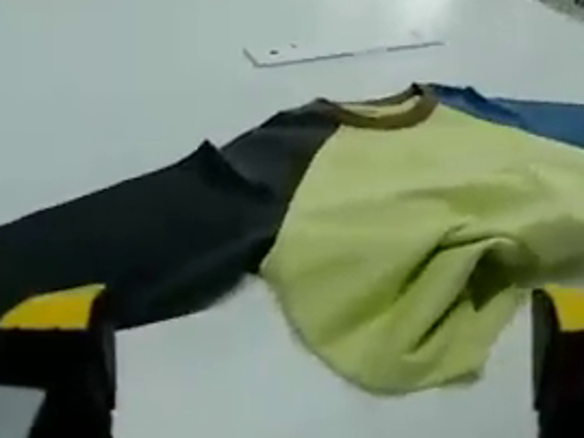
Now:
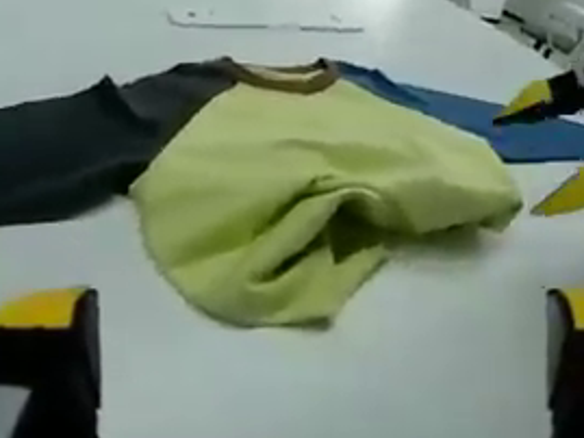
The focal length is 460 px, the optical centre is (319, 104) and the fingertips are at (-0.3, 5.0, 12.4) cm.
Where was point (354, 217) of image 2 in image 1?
[489, 264]
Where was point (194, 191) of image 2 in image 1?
[328, 261]
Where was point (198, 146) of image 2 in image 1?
[322, 209]
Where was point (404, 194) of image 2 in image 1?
[533, 233]
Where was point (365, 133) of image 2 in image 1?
[477, 165]
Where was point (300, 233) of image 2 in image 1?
[446, 293]
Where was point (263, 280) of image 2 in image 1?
[416, 348]
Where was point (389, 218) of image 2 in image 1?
[518, 258]
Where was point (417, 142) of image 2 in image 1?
[531, 170]
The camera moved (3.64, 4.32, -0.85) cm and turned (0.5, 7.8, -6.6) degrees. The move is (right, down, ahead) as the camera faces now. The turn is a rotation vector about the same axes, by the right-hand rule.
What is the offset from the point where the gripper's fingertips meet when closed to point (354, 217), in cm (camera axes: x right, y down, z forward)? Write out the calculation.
Match in image 1: (489, 264)
Lens distortion: too large to triangulate
Depth by eye: about 30.2 cm
Right of the camera: about 2.4 cm
Down from the camera: about 7.6 cm
Offset = (right, down, depth) - fingertips = (2.4, 7.6, 30.2) - (-0.3, 5.0, 12.4) = (2.7, 2.6, 17.8) cm
Would the fingertips close on that exact spot? no
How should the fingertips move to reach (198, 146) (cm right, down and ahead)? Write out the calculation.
Match in image 1: (322, 209)
Lens distortion: small
Without the rotation = (322, 209) rotated by (-0.5, -7.8, 6.6) degrees = (247, 210)
Parallax in y = 210 - 146 = 64 px
Pixels from centre = 210 - 104 = 106 px
Depth = (focal length * move down - pixels from centre * move ahead) / parallax = (460 * 4.32 - 106 * (-0.85)) / 64 = (1987.2 - (-90.1)) / 64 = 2077.3 / 64 = 32.5 cm
Right of the camera: about -8.8 cm
Down from the camera: about 3.0 cm
Offset = (right, down, depth) - fingertips = (-8.8, 3.0, 32.5) - (-0.3, 5.0, 12.4) = (-8.5, -2.0, 20.1) cm
Would the fingertips close on that exact spot? no
